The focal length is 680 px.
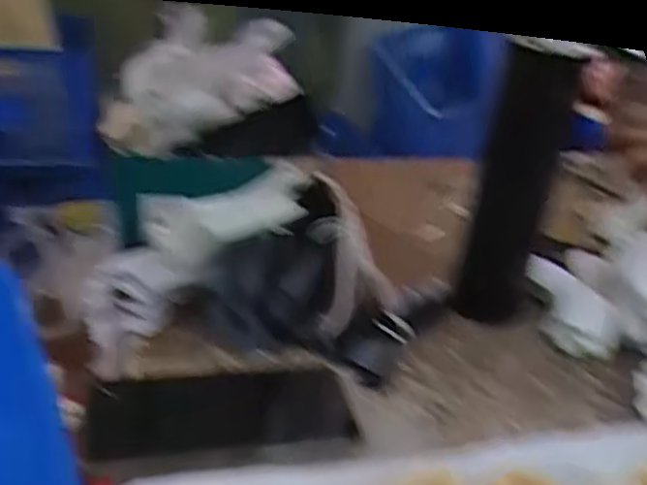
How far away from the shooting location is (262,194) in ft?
1.80

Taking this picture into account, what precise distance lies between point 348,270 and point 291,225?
6.4 cm

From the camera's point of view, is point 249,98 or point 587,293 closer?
point 587,293

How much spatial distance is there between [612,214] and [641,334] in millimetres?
255

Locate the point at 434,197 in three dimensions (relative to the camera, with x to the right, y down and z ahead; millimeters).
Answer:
(137, -56, 843)

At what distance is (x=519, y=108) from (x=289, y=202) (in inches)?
7.73

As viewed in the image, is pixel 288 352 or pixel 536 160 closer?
pixel 288 352

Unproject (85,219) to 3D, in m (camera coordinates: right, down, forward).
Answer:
(-0.422, -0.040, 1.209)

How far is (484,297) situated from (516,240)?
0.189 ft

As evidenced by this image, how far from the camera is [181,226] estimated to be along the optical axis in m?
0.52

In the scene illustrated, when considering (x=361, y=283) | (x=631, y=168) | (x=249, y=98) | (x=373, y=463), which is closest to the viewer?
(x=373, y=463)

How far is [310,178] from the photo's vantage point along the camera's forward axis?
1.902 feet

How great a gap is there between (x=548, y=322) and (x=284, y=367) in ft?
0.77

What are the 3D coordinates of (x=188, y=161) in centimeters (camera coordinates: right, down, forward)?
(-11.7, -7.0, 59.2)

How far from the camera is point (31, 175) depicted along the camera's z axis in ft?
5.83

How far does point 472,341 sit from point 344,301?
0.11 meters

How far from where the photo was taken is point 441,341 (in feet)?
1.74

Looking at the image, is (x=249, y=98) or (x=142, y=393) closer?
(x=142, y=393)

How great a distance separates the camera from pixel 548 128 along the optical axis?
1.744 ft

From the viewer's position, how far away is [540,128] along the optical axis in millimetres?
530

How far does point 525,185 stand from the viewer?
0.56 m

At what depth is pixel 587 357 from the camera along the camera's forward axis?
0.54 meters

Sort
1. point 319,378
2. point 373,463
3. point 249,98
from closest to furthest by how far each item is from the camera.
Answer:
1. point 373,463
2. point 319,378
3. point 249,98
